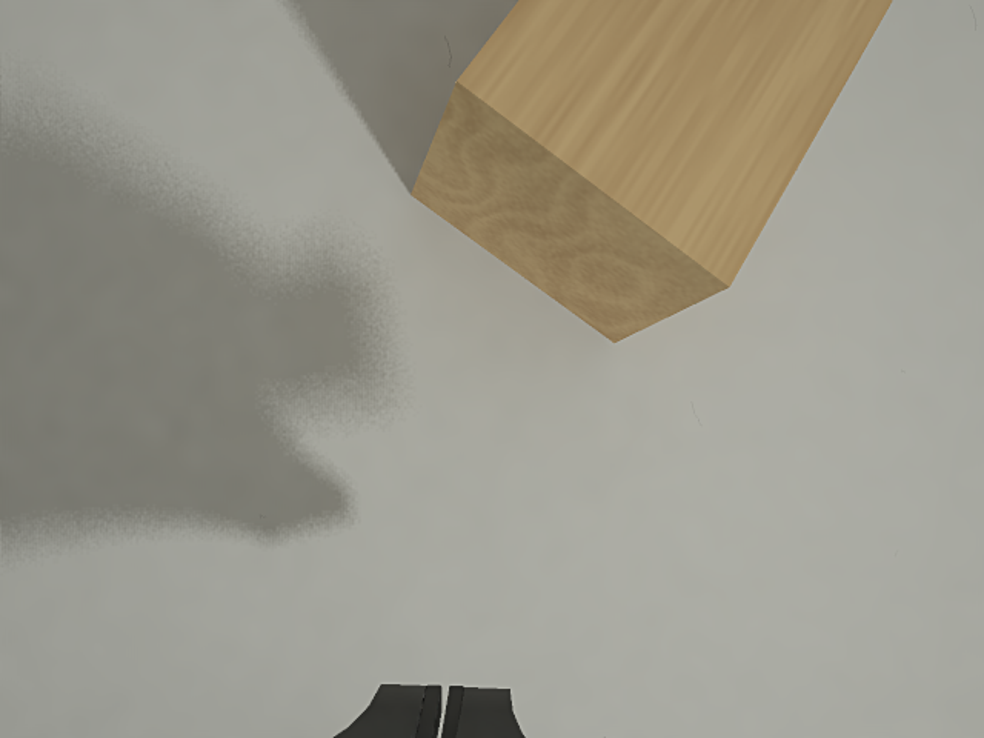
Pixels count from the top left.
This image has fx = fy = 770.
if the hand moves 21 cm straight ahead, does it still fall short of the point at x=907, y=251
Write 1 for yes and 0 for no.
0
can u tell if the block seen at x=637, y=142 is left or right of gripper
Right.
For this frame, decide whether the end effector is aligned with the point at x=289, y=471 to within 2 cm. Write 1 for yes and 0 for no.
0
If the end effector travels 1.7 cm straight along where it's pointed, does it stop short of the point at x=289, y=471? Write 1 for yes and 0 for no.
1
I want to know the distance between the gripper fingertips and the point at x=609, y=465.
6.5 cm.
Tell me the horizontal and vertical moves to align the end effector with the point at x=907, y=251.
Right 10.9 cm, up 6.7 cm.
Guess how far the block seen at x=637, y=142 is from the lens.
12.6 cm.
